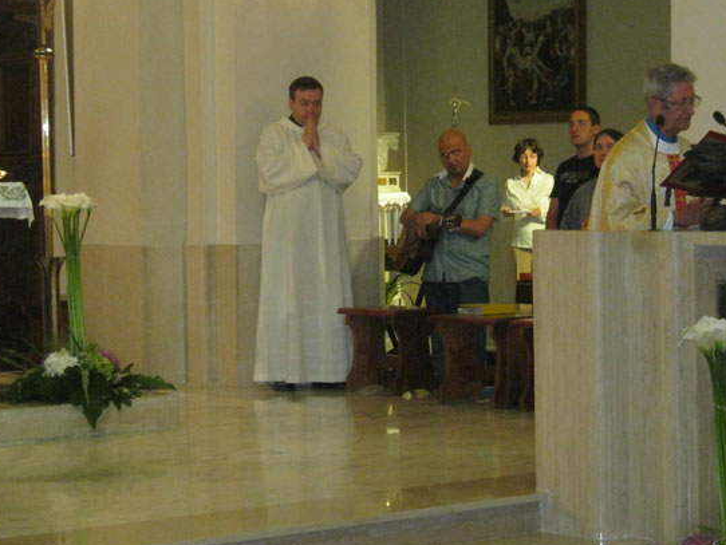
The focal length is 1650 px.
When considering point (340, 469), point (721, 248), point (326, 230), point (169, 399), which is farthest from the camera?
point (326, 230)

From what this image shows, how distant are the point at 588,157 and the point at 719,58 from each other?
1.51 metres

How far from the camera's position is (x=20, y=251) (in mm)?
12339

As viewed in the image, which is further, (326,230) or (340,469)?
(326,230)

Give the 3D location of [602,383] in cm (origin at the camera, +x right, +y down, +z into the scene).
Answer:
(87, 41, 605)

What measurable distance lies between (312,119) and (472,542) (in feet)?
13.8

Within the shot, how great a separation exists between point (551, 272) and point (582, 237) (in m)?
0.21

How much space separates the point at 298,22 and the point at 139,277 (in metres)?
1.90

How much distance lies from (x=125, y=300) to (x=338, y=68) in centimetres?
201

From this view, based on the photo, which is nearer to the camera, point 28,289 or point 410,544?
point 410,544

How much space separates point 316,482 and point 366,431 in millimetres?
1466

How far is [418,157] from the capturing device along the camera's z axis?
16.4m

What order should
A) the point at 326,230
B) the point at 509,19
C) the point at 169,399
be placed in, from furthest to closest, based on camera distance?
1. the point at 509,19
2. the point at 326,230
3. the point at 169,399

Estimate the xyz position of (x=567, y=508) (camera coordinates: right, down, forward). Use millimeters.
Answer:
(772, 891, 6277)

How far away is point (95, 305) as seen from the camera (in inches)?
419

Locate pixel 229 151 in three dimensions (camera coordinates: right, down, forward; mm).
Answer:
(-828, -748, 10256)

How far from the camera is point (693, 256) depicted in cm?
588

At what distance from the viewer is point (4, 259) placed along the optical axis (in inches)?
489

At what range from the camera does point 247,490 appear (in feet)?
22.0

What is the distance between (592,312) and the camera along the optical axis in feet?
19.8

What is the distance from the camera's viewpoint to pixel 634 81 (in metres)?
14.7

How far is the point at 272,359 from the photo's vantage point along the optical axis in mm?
9971

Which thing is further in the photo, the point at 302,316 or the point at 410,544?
the point at 302,316
